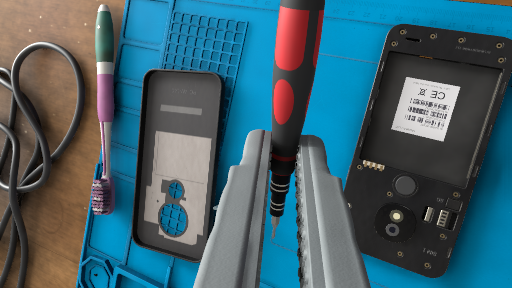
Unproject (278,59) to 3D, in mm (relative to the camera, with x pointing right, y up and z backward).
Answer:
(9, 33, -137)

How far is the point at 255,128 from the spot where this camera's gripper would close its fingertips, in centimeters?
9.6

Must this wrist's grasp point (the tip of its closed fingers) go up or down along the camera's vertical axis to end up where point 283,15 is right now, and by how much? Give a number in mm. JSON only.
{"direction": "up", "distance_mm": 49}

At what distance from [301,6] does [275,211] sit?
9.6cm

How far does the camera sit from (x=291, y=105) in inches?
5.62

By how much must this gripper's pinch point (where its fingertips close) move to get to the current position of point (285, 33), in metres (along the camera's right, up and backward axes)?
(-0.002, 0.043, 0.037)

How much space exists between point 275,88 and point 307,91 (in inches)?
0.51

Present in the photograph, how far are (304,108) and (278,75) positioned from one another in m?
0.018

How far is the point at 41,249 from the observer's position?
1.179 feet

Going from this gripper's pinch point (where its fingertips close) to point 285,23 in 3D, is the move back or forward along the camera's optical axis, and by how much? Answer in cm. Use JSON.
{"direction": "back", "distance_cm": 3.8}

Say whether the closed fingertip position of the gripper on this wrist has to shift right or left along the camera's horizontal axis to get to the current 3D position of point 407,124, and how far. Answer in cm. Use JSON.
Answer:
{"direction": "right", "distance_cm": 8.0}

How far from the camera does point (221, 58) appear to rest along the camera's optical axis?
27.0cm

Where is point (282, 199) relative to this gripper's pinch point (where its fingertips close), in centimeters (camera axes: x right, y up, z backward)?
(0.0, -2.5, -0.4)

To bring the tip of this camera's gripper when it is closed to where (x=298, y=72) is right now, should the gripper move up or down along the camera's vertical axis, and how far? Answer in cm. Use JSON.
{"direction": "up", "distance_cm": 2.9}

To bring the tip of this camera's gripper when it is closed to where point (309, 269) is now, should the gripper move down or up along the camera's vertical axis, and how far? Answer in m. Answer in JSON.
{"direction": "down", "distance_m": 0.029}

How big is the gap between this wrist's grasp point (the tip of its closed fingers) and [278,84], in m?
0.037

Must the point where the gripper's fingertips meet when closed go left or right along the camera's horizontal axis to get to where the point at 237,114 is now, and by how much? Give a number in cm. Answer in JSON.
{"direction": "left", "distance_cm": 2.7}

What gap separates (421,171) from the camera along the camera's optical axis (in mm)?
216

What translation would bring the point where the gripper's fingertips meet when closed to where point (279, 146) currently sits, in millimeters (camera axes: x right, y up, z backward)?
(-3, 1, 13)

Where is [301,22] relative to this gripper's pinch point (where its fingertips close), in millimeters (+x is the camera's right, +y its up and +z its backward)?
(3, 46, 41)
